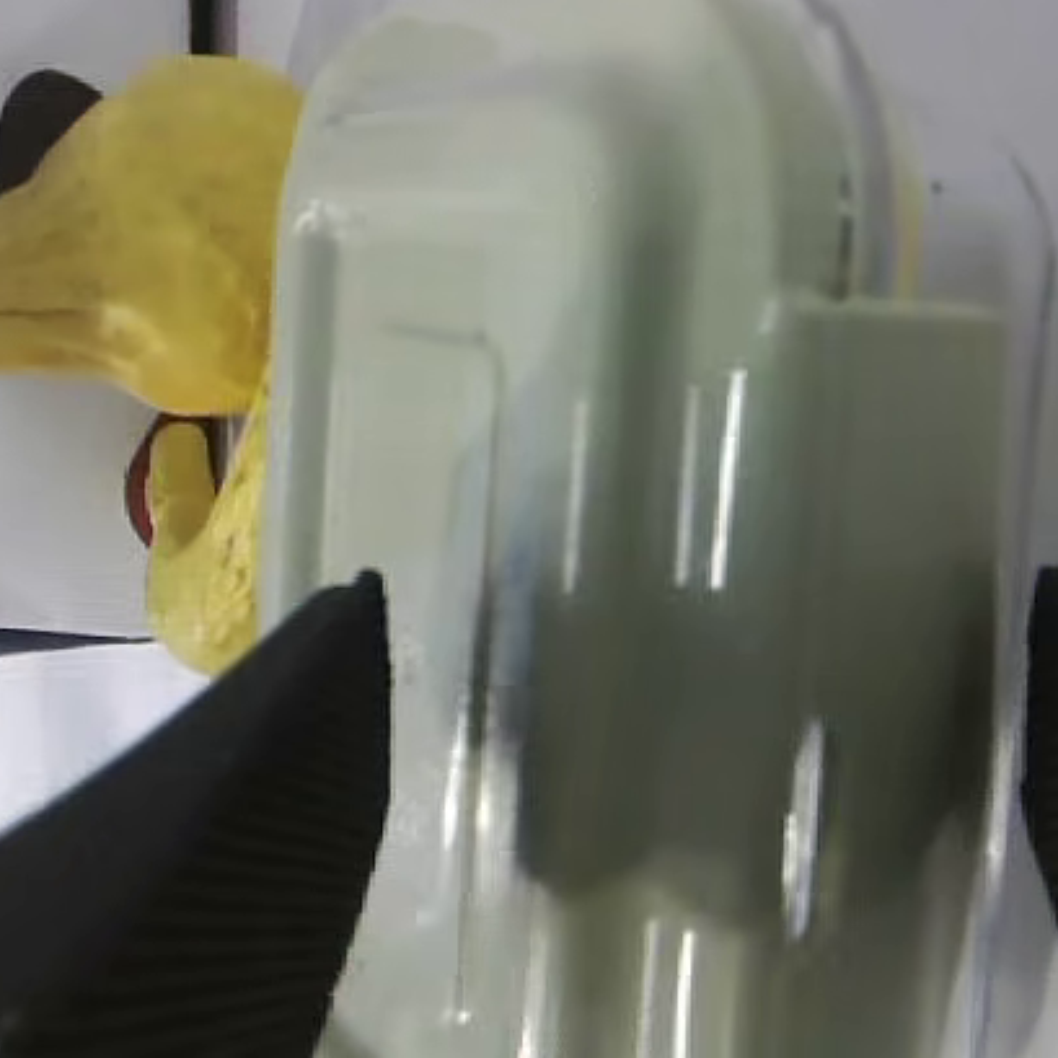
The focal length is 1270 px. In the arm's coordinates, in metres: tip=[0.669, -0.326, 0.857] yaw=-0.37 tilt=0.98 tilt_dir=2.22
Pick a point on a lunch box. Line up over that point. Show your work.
Lunch box: at (655, 487)
Spot straight below the gripper: (699, 656)
Error right in the image ~ 0.011 m, ignoring height (the point only appears left of the landing spot because of the viewpoint)
Error up in the image ~ 0.017 m
Image right, in the arm's axes = (cos(yaw), sin(yaw)) = (cos(-0.37), sin(-0.37)) = (0.932, -0.362)
Image up, in the arm's axes = (-sin(yaw), cos(yaw)) = (0.362, 0.932)
Move = error right * image right + error up * image up = 0.011 * (0.932, -0.362) + 0.017 * (0.362, 0.932) = (0.016, 0.012) m
Goal = tip + move = (0.669, -0.326) + (0.016, 0.012) = (0.685, -0.314) m
Length of the move = sqrt(0.016**2 + 0.012**2) = 0.02000 m
Lined up already (within 0.02 m)? 0.02000 >= 0.02, so no
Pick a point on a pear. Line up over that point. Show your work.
Pear: at (97, 270)
Spot straight below the gripper: (699, 656)
Error right in the image ~ -0.165 m
Error up in the image ~ 0.052 m
Image right, in the arm's axes = (cos(yaw), sin(yaw)) = (cos(-0.37), sin(-0.37)) = (0.932, -0.362)
Image up, in the arm's axes = (-sin(yaw), cos(yaw)) = (0.362, 0.932)
Move = error right * image right + error up * image up = -0.165 * (0.932, -0.362) + 0.052 * (0.362, 0.932) = (-0.135, 0.108) m
Goal = tip + move = (0.669, -0.326) + (-0.135, 0.108) = (0.534, -0.218) m
Length of the move = sqrt((-0.135)**2 + 0.108**2) = 0.173 m
Lined up already (within 0.02 m)? 0.173 >= 0.02, so no
